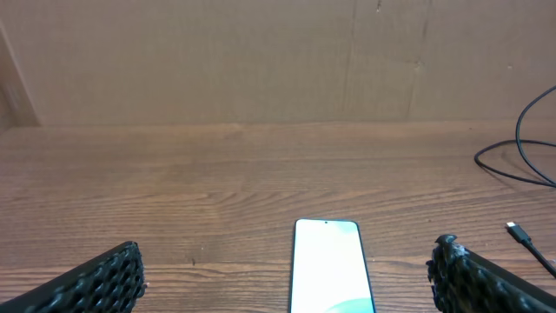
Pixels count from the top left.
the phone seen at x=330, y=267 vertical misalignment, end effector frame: down: 15 centimetres
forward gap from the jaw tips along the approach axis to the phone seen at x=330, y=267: 14 centimetres
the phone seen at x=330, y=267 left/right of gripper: right
